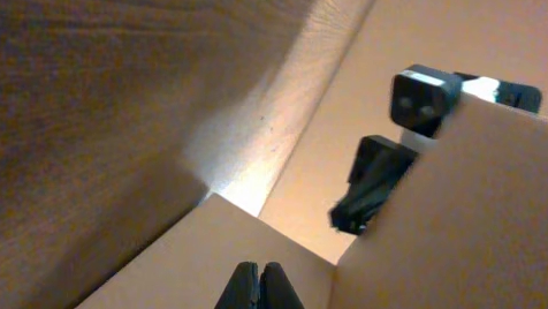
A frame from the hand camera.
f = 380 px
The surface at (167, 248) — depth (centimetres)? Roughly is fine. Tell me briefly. Measured from the camera, the surface at (167, 248) is 19 centimetres away.
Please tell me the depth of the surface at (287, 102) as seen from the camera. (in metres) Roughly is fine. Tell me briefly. The distance from the camera to the surface at (287, 102) is 0.38 metres.
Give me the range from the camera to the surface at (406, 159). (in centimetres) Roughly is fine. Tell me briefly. The surface at (406, 159) appears at a camera distance of 28 centimetres.
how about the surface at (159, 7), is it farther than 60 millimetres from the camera yes
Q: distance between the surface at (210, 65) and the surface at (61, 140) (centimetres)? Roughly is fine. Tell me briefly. The distance separating the surface at (210, 65) and the surface at (61, 140) is roughly 7 centimetres.
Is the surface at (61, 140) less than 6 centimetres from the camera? no
